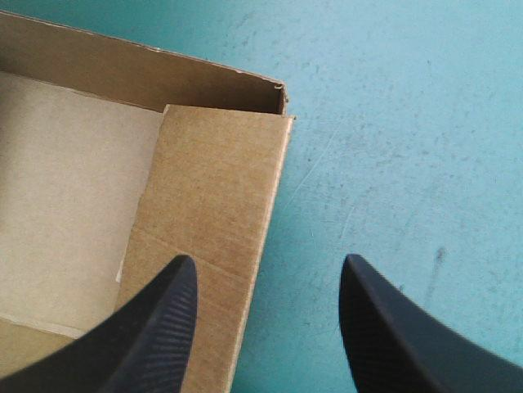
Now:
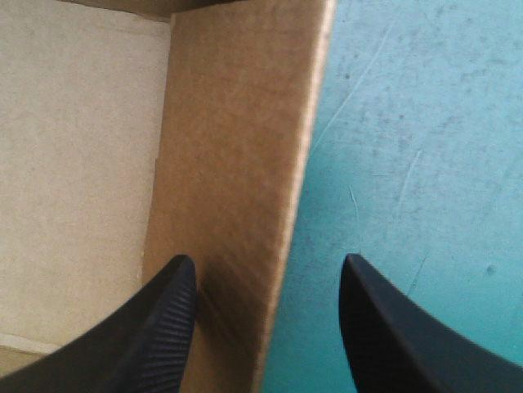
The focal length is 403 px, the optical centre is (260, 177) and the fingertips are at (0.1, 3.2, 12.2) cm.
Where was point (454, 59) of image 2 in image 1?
[372, 153]
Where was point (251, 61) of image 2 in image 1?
[245, 139]
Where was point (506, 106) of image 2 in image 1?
[404, 182]
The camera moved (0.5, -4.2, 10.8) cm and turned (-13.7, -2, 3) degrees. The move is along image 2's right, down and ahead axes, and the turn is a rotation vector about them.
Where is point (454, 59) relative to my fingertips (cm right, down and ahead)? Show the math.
Same point in image 1: (372, 153)
Lens distortion: small
Without the rotation = (372, 153) rotated by (13.7, 2, -3) degrees = (389, 45)
Disparity in x = 389 − 454 = -65 px
Pixels from centre = 389 − 260 = 129 px
Depth = (focal length × move right − pixels from centre × move ahead) ÷ disparity = (403 × 0.5 − 129 × 10.8) ÷ (-65) = (201.5 − 1393.2) ÷ (-65) = -1191.7 ÷ (-65) = 18.3 cm
Right of the camera = (x − centre x) × depth ÷ focal length = (454 − 260) × 18.3 ÷ 403 = 8.8 cm
Down from the camera = (y − centre y) × depth ÷ focal length = (59 − 177) × 18.3 ÷ 403 = -5.4 cm
From the fingertips = (right, down, depth) − fingertips = (8.8, -5.4, 18.3) − (0.1, 3.2, 12.2) = (8.7, -8.6, 6.1) cm
Between the fingers? no
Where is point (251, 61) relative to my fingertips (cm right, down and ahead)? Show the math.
Same point in image 1: (245, 139)
Lens distortion: too large to triangulate
Depth ≈ 10.9 cm
Right of the camera = (x − centre x) × depth ÷ focal length = (251 − 260) × 10.9 ÷ 403 = -0.2 cm
Down from the camera = (y − centre y) × depth ÷ focal length = (61 − 177) × 10.9 ÷ 403 = -3.1 cm
From the fingertips = (right, down, depth) − fingertips = (-0.2, -3.1, 10.9) − (0.1, 3.2, 12.2) = (-0.3, -6.3, -1.3) cm
Between the fingers? no
